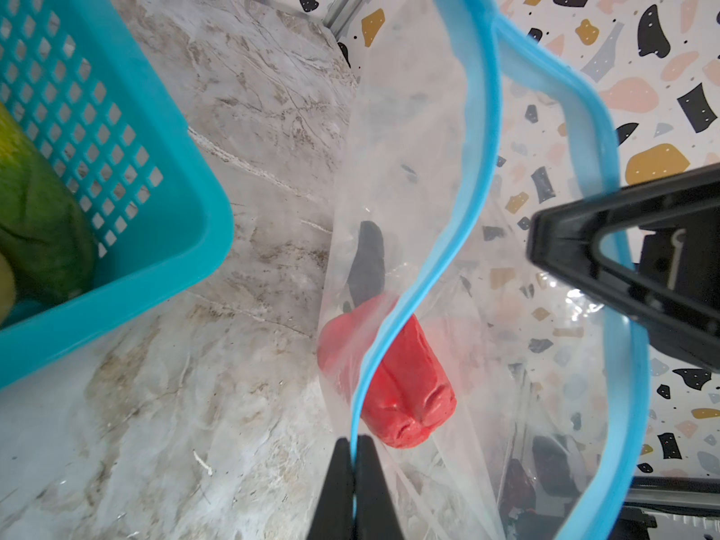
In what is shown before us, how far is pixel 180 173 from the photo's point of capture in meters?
0.14

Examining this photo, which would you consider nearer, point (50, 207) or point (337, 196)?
point (50, 207)

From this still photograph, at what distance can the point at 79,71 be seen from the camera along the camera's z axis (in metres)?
0.14

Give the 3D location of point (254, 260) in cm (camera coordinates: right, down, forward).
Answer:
(-9.5, -0.7, 27.0)

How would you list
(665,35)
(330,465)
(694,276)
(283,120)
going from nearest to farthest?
(330,465) < (694,276) < (283,120) < (665,35)

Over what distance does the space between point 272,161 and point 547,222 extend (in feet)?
0.98

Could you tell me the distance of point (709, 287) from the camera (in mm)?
101

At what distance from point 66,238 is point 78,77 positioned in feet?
0.23

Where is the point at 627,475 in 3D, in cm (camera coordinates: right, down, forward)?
(9.8, 7.0, 11.1)

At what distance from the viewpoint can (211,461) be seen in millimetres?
191

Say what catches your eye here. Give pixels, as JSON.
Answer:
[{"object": "clear bag", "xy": [391, 140]}, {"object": "blue zipper", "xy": [469, 187]}]

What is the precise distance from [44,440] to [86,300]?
4.37 inches

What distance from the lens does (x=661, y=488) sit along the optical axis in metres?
0.57

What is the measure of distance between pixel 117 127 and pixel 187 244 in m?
0.07

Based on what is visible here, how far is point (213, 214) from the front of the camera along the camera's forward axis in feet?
0.45

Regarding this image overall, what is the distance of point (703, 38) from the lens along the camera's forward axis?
16.06 inches

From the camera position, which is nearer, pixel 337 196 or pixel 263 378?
pixel 263 378

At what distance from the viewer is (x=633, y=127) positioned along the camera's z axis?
46.1 cm
